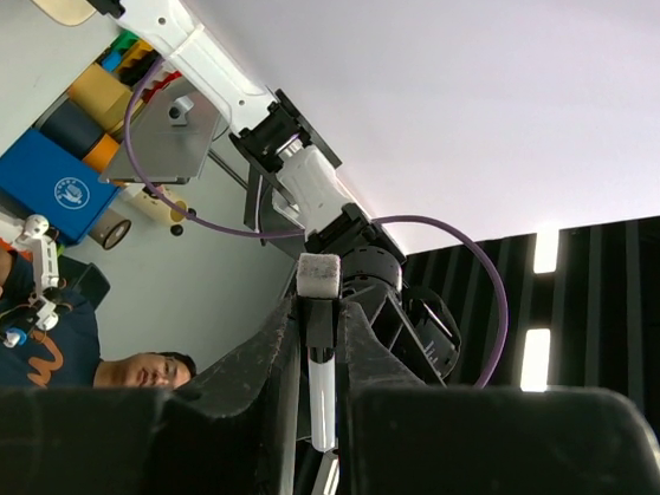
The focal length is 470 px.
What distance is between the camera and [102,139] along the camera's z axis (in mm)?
2502

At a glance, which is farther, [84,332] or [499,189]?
[84,332]

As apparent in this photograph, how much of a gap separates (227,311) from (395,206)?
92.17 inches

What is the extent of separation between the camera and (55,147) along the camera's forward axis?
227.1 centimetres

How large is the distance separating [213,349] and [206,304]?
0.982ft

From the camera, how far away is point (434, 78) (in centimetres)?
73.1

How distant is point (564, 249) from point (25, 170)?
2639 millimetres

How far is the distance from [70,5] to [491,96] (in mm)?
2057

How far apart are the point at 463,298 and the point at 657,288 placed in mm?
957

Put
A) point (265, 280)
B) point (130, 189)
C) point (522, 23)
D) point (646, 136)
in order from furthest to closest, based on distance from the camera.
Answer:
point (265, 280), point (130, 189), point (646, 136), point (522, 23)

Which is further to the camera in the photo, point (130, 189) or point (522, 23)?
point (130, 189)

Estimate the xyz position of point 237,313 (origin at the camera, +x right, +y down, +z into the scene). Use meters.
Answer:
(-0.637, 0.456, 3.196)

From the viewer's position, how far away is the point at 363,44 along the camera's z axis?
0.72 m

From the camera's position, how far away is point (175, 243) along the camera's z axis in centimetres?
289.7

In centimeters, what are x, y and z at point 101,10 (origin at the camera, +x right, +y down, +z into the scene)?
(-20.7, -21.5, 42.5)

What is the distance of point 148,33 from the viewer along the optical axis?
45.3 cm

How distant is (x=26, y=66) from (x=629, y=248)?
9.621 feet

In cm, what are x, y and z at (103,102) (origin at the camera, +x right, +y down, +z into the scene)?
(-120.3, -77.2, 248.8)

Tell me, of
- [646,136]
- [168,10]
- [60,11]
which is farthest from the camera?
[60,11]

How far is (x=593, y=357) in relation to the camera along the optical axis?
76.91 inches

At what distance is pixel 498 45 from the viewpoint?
65.6cm

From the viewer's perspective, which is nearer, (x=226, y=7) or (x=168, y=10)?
(x=168, y=10)

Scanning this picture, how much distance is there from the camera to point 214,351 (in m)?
3.04
